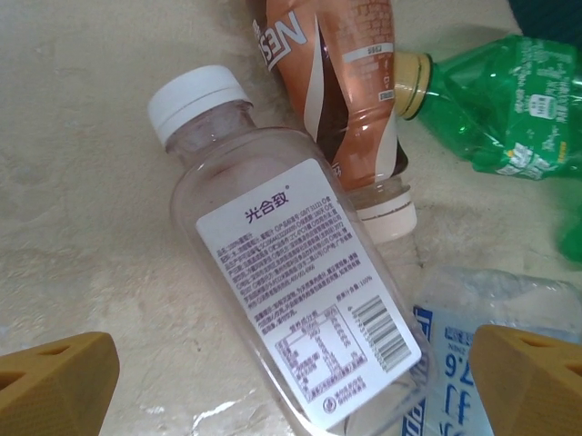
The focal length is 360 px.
If a person looks straight into the lens, is the barcode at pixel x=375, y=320 on their right side relative to the green bottle at pixel x=500, y=104?
Answer: yes
Scanning upward from the bottom edge of the image, which of the barcode or the green bottle at pixel x=500, y=104 do you hit first?
Answer: the barcode
If the green bottle at pixel x=500, y=104 were spun around to face directly away from the barcode, which side of the picture would it be facing, left or right?
Answer: right
